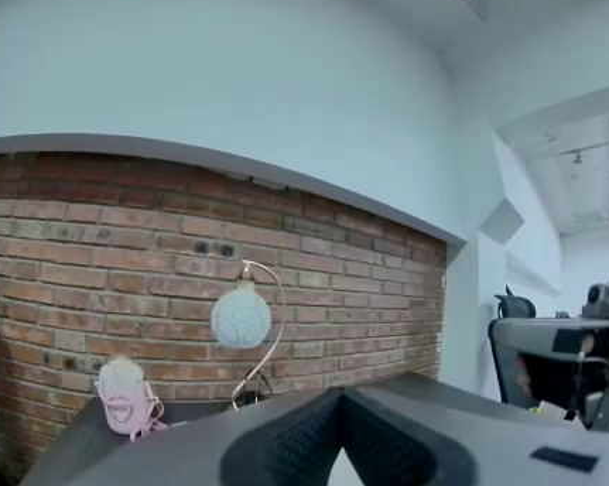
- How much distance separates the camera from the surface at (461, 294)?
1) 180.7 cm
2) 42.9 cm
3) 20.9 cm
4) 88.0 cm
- 4
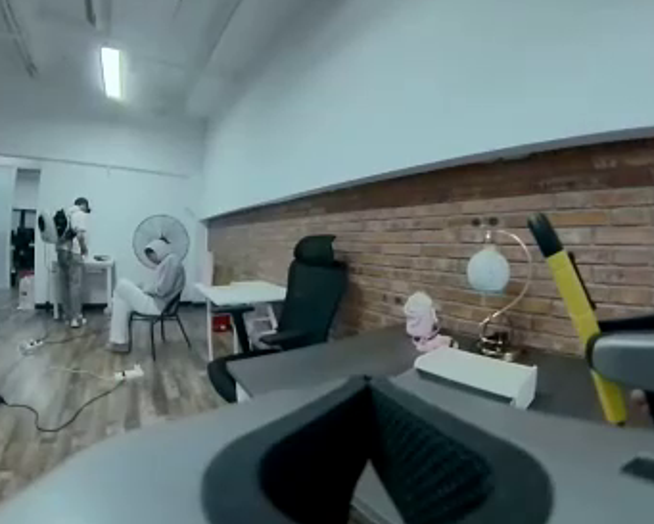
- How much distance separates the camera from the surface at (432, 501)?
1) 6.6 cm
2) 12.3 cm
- 1
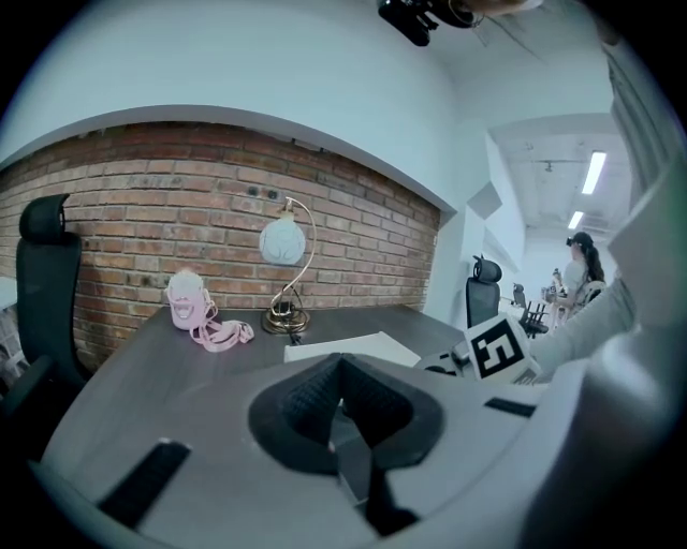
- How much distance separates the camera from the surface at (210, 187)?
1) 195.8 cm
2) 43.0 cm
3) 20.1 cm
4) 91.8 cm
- 2
